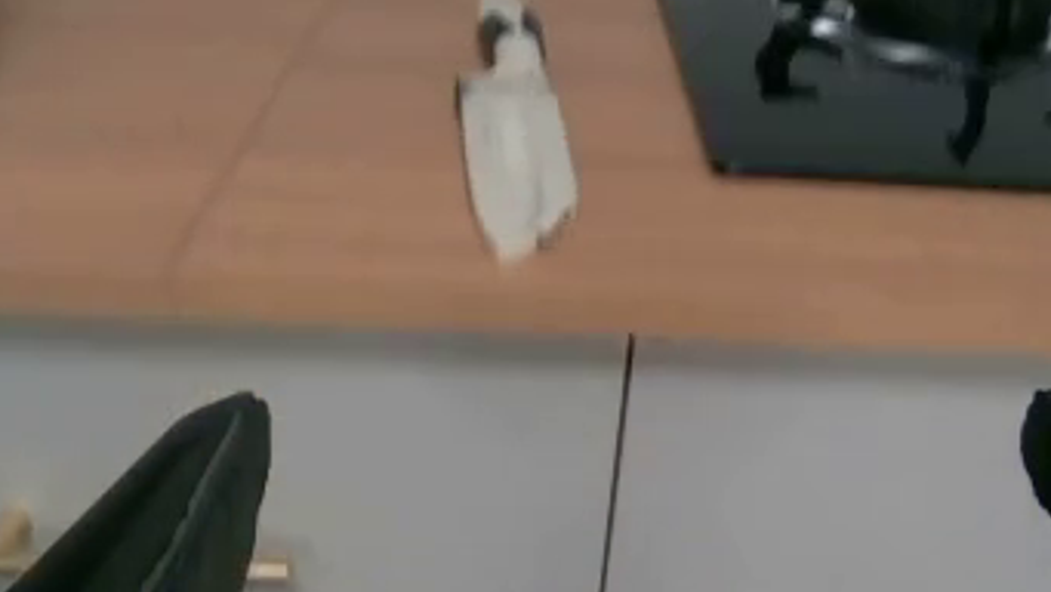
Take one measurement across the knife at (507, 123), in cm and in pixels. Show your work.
Real span ≈ 4.2 cm
Opposite edges: (462, 133), (562, 113)
Span in the image = sqrt((562 - 462)^2 + (133 - 113)^2) = 102 px
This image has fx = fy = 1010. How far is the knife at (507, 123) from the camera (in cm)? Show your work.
Distance = focal length * real span / span in the image = 1010 * 4.2 / 102 = 41.6 cm
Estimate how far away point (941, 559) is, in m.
0.43
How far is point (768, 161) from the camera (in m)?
0.40
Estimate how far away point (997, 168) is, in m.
0.42
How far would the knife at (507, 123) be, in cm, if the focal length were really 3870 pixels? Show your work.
Distance = focal length * real span / span in the image = 3870 * 4.2 / 102 = 159.4 cm
